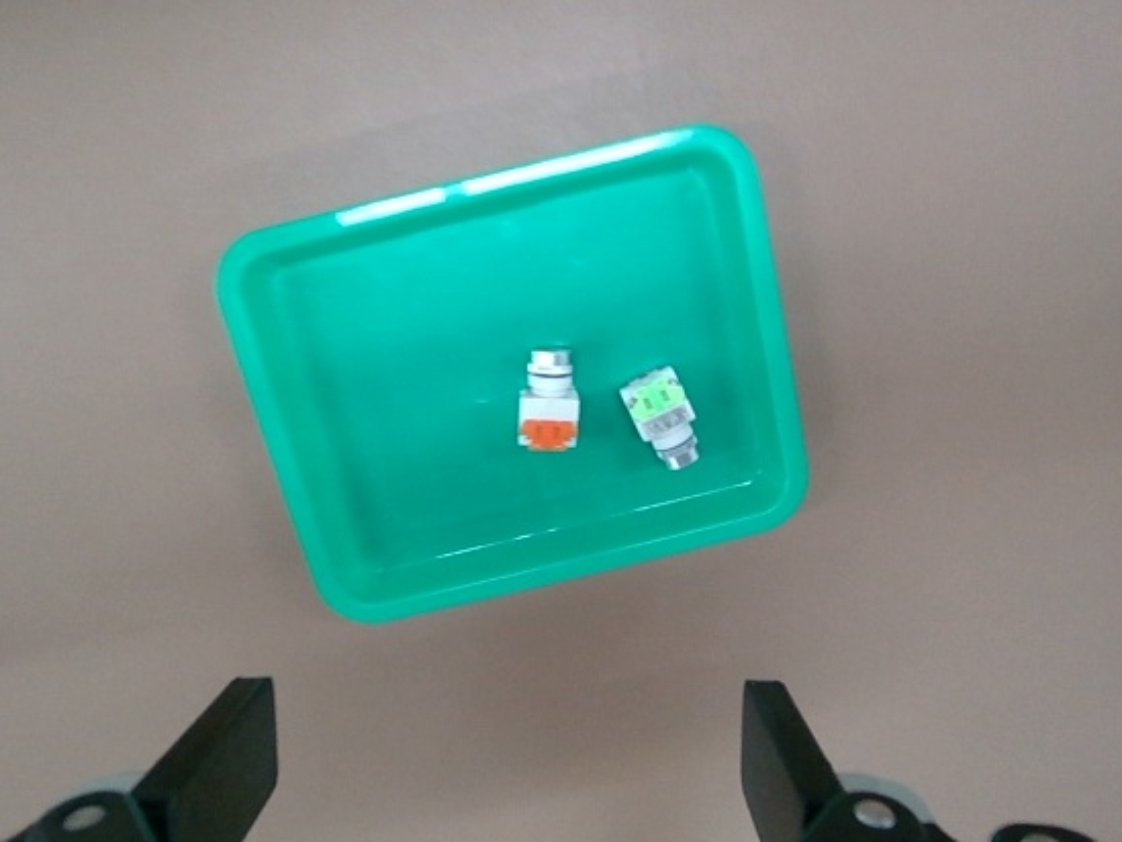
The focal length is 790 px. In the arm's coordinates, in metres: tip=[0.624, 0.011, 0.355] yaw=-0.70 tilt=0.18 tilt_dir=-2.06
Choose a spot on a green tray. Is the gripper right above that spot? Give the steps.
Green tray: at (385, 319)
Spot straight below the gripper: (524, 349)
Error right in the picture ≈ -0.088 m
Error up in the picture ≈ 0.022 m
Picture right, in the arm's axes = (cos(yaw), sin(yaw)) = (cos(-0.70), sin(-0.70)) = (0.765, -0.644)
Picture up, in the arm's axes = (-sin(yaw), cos(yaw)) = (0.644, 0.765)
Move = error right × picture right + error up × picture up = -0.088 × (0.765, -0.644) + 0.022 × (0.644, 0.765) = (-0.053, 0.074) m
Goal = tip + move = (0.624, 0.011) + (-0.053, 0.074) = (0.571, 0.085) m
Distance to move = √((-0.053)² + 0.074²) = 0.091 m
Lined up (within 0.02 m)? 0.091 ≥ 0.02, so no
